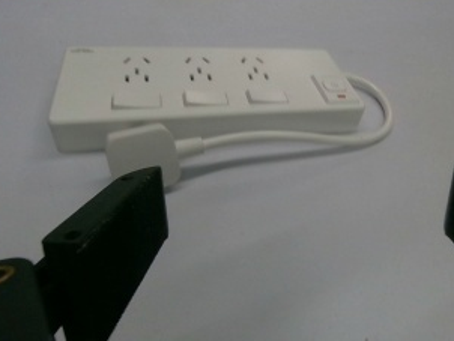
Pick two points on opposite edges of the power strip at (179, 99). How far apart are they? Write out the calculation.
Actual size ≈ 20.9 cm
Edge pixels: (54, 99), (360, 99)
Apparent size = 360 − 54 = 306 px
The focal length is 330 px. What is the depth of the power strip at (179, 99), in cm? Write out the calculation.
Distance = focal length × actual size ÷ apparent size = 330 × 20.9 ÷ 306 = 22.5 cm
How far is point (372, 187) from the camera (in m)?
0.228
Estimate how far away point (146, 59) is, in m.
0.245
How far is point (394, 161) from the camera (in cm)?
25.0
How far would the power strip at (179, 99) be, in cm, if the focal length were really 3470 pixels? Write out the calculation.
Distance = focal length × actual size ÷ apparent size = 3470 × 20.9 ÷ 306 = 237.0 cm
